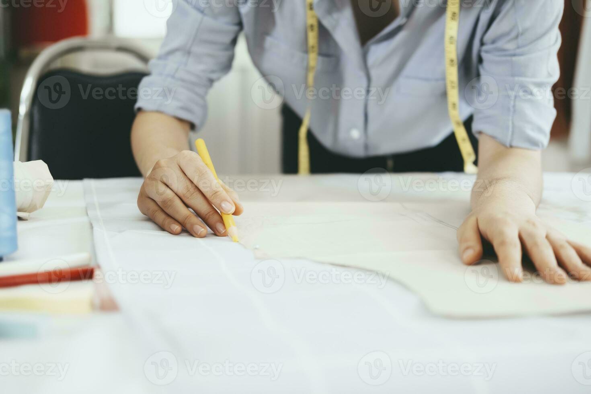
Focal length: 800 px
What's the distance from my viewpoint to pixel (116, 337)? Tell me briefly.
Pixel (116, 337) sits about 0.713m away.

Depth estimate for the black office chair near (79, 114), please. Tell me briefly.
I'd say 1.882m.

If you measured straight from the black office chair near (79, 114) to the white crumpled paper near (31, 186) with a ruler, what would you get? Tell me briefly.
Estimated: 0.902m.

Estimate the camera's range to the white crumpled paper near (31, 186). Tell me briefly.
About 1.016m from the camera.

Of the yellow pencil near (210, 165) and pixel (435, 29), which is a longer way from the camera? Tell me briefly.
Pixel (435, 29), by depth.

Identify the one closer to the camera: pixel (528, 36) or pixel (51, 325). Tell me briefly.
Pixel (51, 325) sits closer.

